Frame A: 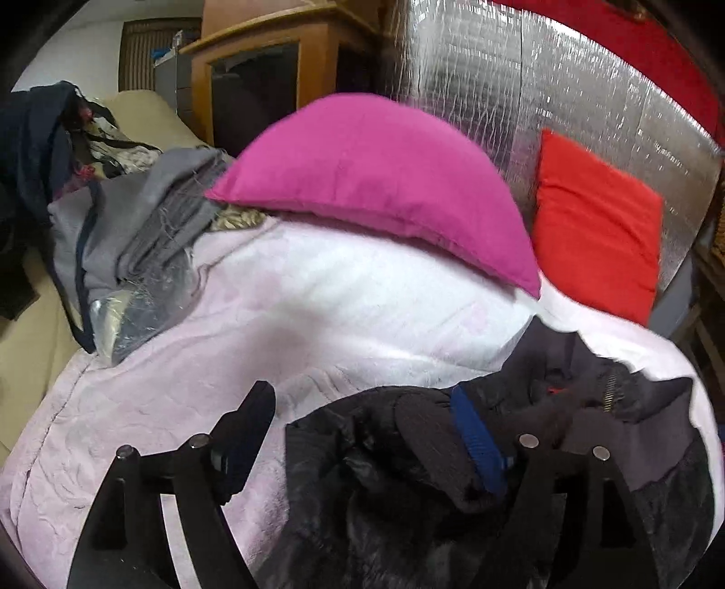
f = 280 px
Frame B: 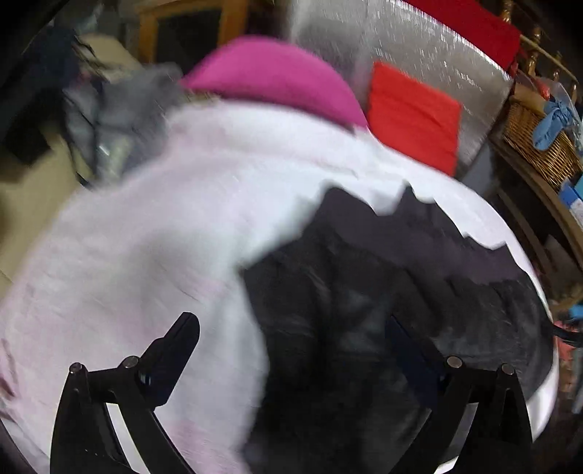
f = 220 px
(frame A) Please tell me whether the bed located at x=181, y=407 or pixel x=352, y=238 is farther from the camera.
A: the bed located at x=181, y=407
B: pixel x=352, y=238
B

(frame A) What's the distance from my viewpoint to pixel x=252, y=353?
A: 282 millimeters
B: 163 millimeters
A

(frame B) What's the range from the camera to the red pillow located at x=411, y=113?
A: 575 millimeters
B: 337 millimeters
A

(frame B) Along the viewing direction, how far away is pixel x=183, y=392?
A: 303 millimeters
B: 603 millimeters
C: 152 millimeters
C

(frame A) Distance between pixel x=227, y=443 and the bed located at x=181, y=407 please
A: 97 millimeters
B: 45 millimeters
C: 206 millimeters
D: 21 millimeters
C

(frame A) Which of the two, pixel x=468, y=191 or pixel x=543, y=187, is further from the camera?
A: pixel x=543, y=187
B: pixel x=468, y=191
A

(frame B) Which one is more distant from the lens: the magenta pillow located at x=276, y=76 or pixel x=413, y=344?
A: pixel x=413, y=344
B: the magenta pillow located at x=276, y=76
B

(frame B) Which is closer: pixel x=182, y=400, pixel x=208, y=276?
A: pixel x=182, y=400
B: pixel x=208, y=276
A

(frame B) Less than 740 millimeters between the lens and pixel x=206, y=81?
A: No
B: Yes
B

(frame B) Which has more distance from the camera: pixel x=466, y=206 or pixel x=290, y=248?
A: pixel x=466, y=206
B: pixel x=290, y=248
A

